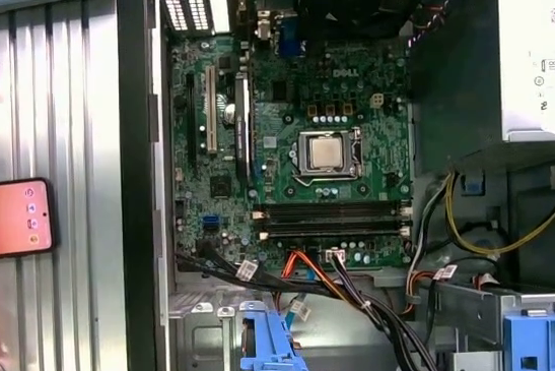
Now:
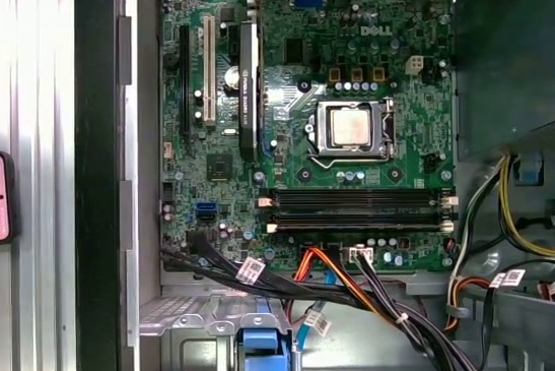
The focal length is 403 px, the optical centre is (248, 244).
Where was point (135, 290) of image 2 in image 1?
[165, 286]
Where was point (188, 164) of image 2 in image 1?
[195, 185]
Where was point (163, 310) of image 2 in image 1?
[181, 302]
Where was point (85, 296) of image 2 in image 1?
[131, 291]
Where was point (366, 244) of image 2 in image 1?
[340, 247]
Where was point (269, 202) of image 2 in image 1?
[261, 215]
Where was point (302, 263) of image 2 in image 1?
[288, 263]
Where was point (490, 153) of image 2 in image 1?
[441, 170]
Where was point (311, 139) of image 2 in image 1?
[295, 163]
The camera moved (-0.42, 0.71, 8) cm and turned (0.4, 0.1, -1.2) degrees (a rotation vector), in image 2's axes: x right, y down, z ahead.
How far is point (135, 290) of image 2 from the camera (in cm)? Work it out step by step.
Same point in image 1: (165, 286)
Lens distortion: small
With the camera's turn undone = (165, 286) rotated by (-0.4, -0.1, 1.2) degrees = (163, 287)
Shift in x = 163 - 135 = 28 px
Pixels from centre = 163 - 248 = -85 px
Depth = (focal length * move right - pixels from centre * move ahead) / shift = (403 * (-0.42) - (-85) * 8) / 28 = (-169.26 - (-680)) / 28 = 510.74 / 28 = 18.2 cm
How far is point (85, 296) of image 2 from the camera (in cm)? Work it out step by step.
Same point in image 1: (131, 291)
Lens distortion: small
With the camera's turn undone = (131, 291) rotated by (-0.4, -0.1, 1.2) degrees = (129, 291)
Shift in x = 129 - 85 = 44 px
Pixels from centre = 129 - 248 = -119 px
Depth = (focal length * move right - pixels from centre * move ahead) / shift = (403 * (-0.42) - (-119) * 8) / 44 = (-169.26 - (-952)) / 44 = 782.74 / 44 = 17.8 cm
